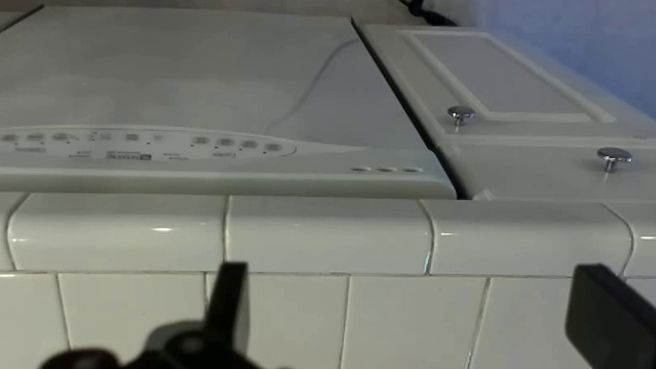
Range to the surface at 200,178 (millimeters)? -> 499 mm or so.
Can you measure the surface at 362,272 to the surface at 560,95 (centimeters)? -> Best guess: 46.5 cm.
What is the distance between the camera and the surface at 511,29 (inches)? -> Looks like 50.0 in.
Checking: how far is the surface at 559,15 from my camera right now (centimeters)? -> Somewhere near 127.1 cm.
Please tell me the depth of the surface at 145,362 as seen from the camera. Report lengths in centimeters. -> The camera is 11.6 cm from the surface at 145,362.
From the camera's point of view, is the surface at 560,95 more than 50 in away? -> No
